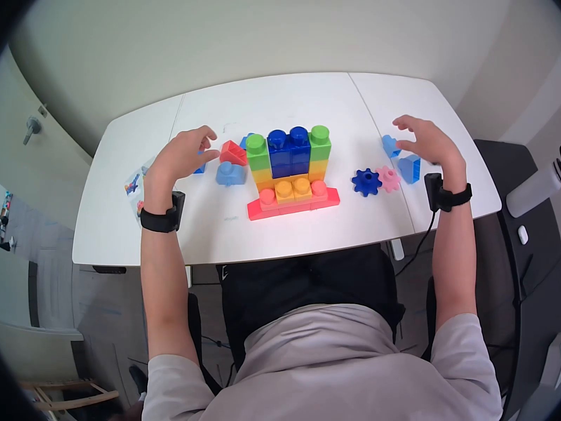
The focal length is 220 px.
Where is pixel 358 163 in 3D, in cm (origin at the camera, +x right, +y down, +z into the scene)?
(18.8, -11.4, 48.7)

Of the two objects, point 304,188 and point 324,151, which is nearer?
point 324,151

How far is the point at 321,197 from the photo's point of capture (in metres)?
0.408

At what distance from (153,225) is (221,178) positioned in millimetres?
208

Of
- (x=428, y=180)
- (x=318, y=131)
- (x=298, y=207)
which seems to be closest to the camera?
(x=318, y=131)

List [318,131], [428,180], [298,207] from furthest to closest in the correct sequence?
[298,207] → [428,180] → [318,131]

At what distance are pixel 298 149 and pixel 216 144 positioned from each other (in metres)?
0.309

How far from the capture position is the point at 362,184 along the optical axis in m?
0.454

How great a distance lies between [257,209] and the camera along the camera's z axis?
440mm

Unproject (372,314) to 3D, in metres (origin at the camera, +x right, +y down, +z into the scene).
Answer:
(0.194, 0.227, 0.394)

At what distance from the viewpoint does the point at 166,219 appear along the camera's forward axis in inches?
11.76

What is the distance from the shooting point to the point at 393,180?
17.88 inches

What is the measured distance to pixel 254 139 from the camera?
29.6cm

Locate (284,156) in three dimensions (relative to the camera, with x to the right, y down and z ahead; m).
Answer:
(0.005, -0.084, 0.331)

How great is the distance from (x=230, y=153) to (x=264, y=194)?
0.137m

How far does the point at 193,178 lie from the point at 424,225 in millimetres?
573

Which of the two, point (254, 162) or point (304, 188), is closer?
point (254, 162)

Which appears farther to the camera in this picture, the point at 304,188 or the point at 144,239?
the point at 304,188

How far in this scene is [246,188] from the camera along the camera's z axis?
49.3 cm

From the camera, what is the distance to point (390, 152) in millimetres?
488

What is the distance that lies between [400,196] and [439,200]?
15.2 centimetres

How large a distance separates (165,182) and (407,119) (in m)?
0.437

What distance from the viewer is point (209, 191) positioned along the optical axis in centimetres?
49.7
